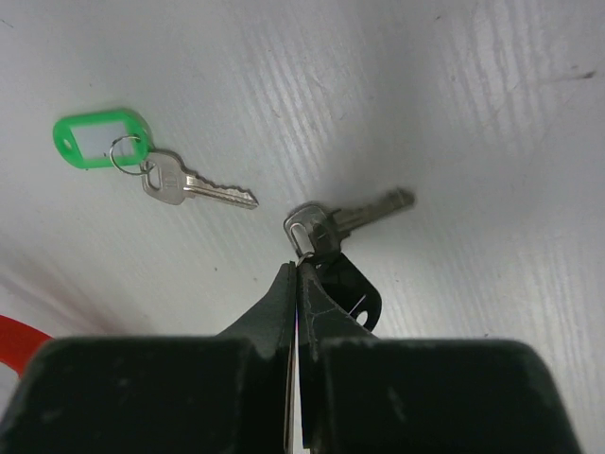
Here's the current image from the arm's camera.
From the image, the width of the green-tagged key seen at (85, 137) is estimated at 23 mm.
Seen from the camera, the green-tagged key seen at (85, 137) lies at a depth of 155 mm.
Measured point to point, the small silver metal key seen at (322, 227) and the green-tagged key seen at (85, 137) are 107 mm apart.
